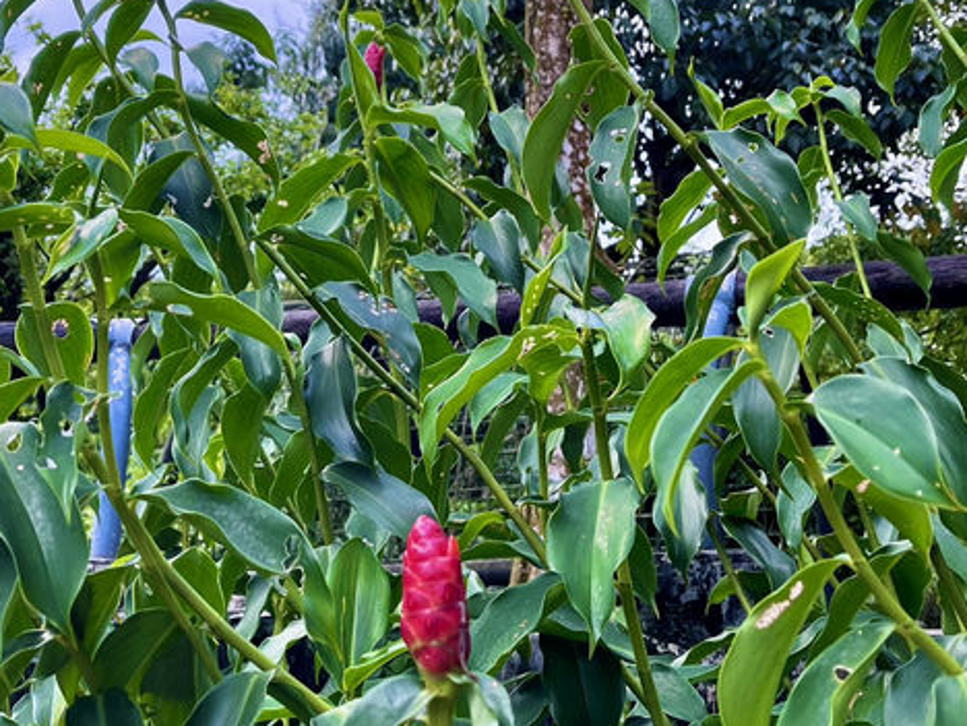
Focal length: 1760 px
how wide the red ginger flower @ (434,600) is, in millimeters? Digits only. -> 38
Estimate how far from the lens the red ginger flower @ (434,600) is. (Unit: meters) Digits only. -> 1.067
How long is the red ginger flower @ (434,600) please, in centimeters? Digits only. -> 9.6
